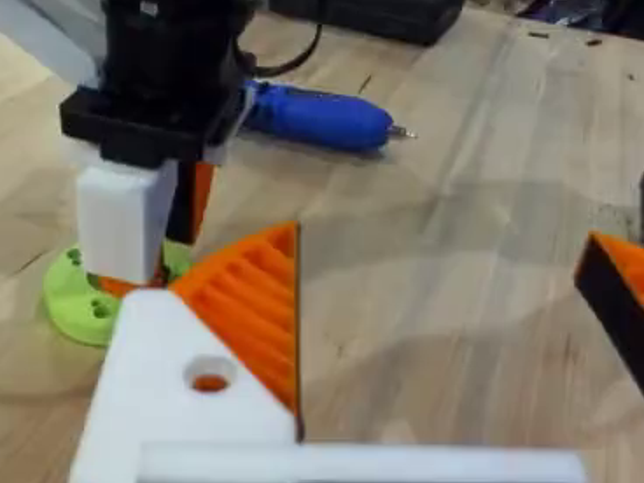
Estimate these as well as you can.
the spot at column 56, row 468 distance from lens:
11.8 in.
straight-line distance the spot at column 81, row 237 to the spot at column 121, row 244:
0.9 in.
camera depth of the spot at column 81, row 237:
12.3 in.
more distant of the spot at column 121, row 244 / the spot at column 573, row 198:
The spot at column 573, row 198.
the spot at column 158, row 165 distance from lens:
10.9 in.
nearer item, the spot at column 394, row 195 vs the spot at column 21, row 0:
The spot at column 21, row 0.
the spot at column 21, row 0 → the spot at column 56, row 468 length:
8.4 in.
